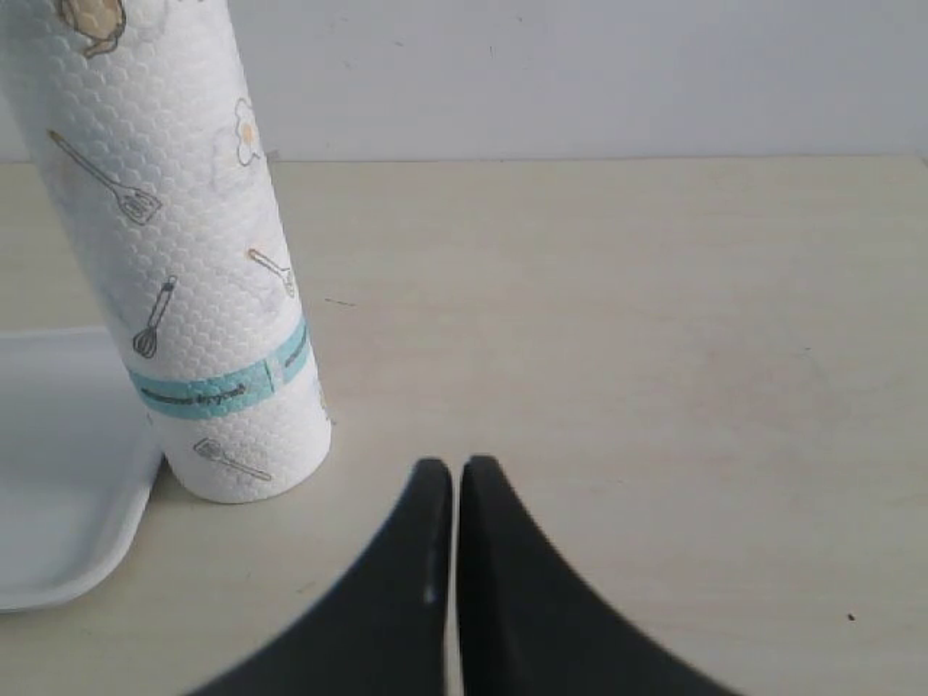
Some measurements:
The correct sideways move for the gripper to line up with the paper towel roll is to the left.
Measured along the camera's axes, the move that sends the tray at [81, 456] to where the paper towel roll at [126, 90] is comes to 4 inches to the right, 6 inches up and 6 inches back.
